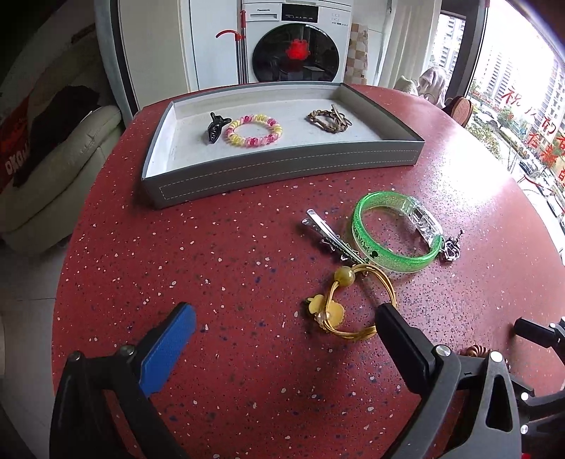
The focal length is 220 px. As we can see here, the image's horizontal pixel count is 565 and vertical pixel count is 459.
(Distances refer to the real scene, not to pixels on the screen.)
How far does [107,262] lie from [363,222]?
221mm

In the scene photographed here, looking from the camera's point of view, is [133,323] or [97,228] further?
[97,228]

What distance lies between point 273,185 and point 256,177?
1.7cm

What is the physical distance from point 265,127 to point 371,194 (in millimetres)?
158

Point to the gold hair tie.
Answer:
(353, 300)

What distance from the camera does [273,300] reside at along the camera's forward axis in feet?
0.431

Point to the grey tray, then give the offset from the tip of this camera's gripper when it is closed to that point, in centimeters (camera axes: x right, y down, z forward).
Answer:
(283, 170), offset (-0.1, -9.6, 4.9)

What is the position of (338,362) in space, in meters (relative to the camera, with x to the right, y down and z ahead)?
(0.031, 0.070, 0.110)

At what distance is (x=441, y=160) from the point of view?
240mm

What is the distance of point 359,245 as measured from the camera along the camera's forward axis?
14.7 centimetres

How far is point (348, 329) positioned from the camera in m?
0.121

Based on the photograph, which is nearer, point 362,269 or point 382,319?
point 382,319

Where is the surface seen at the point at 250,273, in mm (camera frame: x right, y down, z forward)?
(-23, 21, 141)

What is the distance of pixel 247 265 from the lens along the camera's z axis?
14.4cm

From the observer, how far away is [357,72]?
1015mm

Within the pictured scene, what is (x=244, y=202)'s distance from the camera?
17.6 cm

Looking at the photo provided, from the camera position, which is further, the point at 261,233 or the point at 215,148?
the point at 215,148

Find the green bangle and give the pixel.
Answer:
(395,234)

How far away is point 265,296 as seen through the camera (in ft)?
0.436

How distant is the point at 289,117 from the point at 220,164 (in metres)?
0.162
